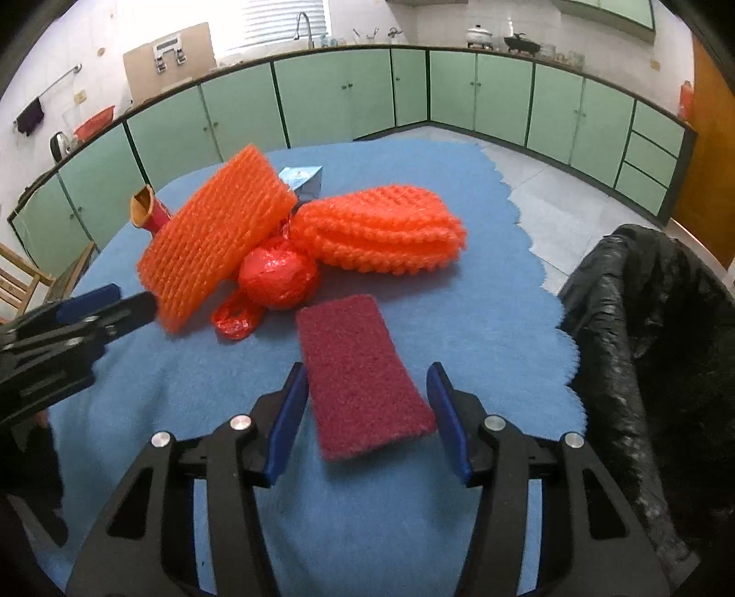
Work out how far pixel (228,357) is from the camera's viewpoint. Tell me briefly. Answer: 15 cm or so.
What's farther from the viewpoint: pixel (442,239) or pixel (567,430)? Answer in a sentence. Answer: Pixel (442,239) sits farther back.
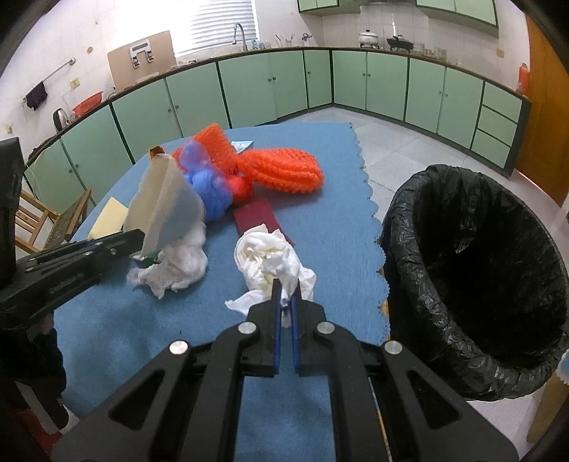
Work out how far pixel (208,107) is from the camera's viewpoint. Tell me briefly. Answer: 142 cm or so.
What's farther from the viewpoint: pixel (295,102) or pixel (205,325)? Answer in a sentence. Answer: Pixel (295,102) sits farther back.
